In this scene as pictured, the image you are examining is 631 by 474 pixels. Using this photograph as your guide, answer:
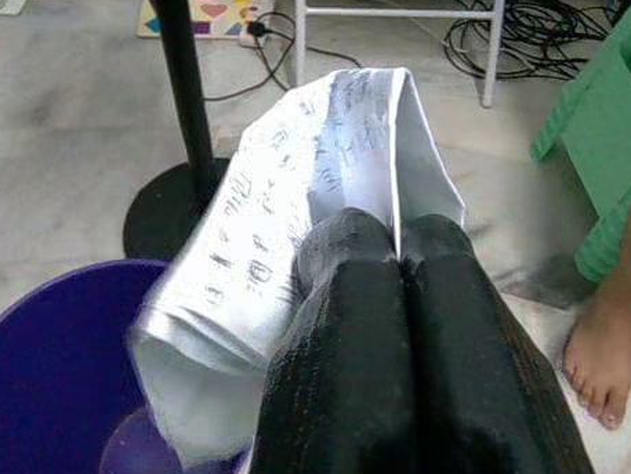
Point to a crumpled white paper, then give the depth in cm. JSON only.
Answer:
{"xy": [301, 217], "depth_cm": 12.0}

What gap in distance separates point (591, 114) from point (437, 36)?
470mm

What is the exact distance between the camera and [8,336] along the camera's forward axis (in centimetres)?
54.6

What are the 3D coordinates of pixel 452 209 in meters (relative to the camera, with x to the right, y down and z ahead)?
(0.031, -0.006, 0.128)

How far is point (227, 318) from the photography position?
0.095 metres

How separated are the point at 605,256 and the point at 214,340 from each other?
0.909 meters

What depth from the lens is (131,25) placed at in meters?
1.222

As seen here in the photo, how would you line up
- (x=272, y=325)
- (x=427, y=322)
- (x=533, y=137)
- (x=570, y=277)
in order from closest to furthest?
1. (x=427, y=322)
2. (x=272, y=325)
3. (x=570, y=277)
4. (x=533, y=137)

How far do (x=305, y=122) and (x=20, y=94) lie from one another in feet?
3.771

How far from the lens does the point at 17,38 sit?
1.179 metres

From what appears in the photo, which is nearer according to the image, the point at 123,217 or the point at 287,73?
the point at 123,217

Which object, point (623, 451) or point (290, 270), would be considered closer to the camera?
point (290, 270)

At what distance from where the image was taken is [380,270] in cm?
7.6

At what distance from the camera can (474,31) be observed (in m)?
1.269

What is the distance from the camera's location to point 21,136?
1.036 meters

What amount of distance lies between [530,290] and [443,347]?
0.914 meters

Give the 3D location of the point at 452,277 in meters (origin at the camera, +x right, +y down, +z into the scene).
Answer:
(0.018, 0.005, 0.073)

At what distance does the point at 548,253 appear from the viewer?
949mm
